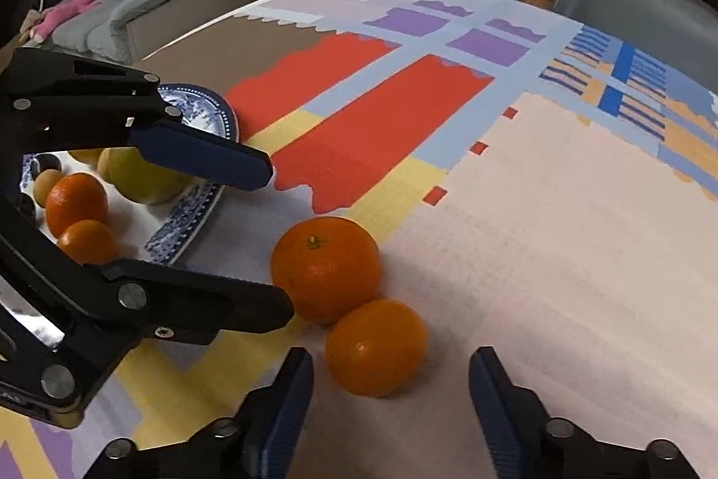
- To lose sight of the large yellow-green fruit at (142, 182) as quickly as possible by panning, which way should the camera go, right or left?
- Right
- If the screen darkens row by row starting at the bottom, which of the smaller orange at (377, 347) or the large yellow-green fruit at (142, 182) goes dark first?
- The smaller orange
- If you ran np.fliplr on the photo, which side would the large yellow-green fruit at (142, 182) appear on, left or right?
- Right
